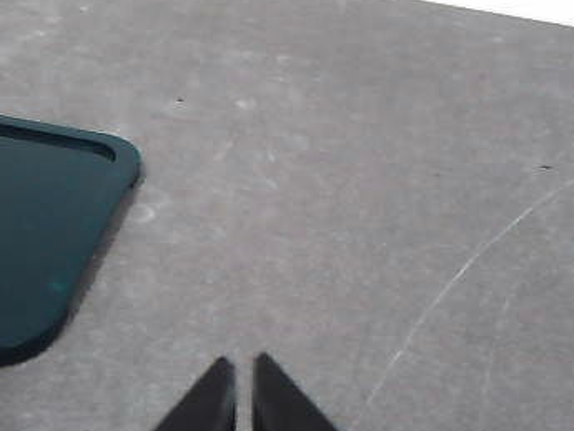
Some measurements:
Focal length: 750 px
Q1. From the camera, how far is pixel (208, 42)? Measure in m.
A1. Estimated at 0.537 meters.

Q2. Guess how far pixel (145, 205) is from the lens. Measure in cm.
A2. The camera is 35.8 centimeters from pixel (145, 205).

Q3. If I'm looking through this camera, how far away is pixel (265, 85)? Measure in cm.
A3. 49.3 centimeters or so.

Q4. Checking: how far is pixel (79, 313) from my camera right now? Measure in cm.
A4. The depth is 29.1 centimeters.

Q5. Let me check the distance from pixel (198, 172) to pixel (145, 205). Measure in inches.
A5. Close to 1.7 inches.

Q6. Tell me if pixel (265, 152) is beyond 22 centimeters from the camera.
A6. Yep.

